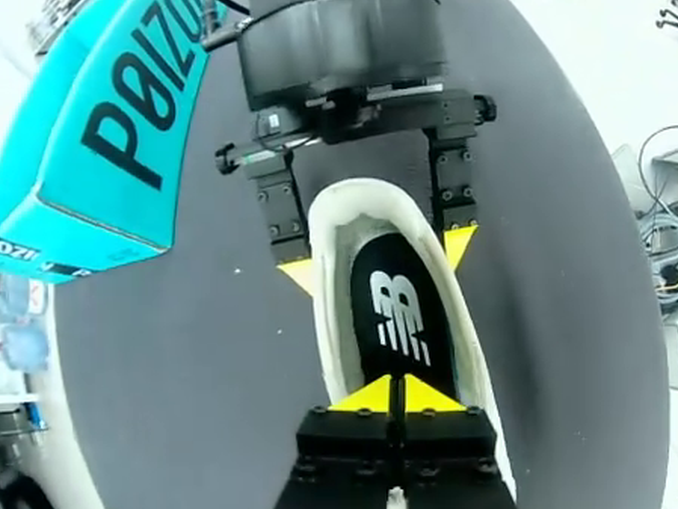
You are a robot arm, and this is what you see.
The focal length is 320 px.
The straight-line distance between the black insole @ column 394, row 308 and pixel column 168, row 85 is 31.2 cm.
The distance of pixel column 541, row 323 from pixel column 351, row 330 is about 14.1 cm.
Measured in 3D, the distance from pixel column 458, row 243 to pixel column 230, row 435 is 23.5 cm.
